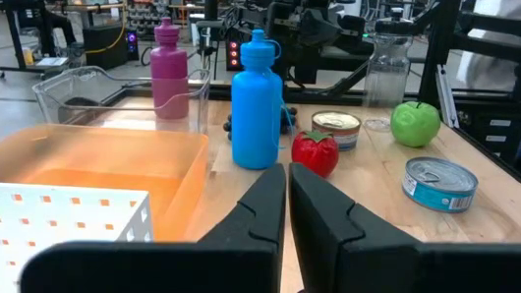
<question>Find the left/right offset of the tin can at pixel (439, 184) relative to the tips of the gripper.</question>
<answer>21.5cm right</answer>
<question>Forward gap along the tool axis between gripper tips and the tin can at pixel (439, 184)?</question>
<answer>About 24.6cm</answer>
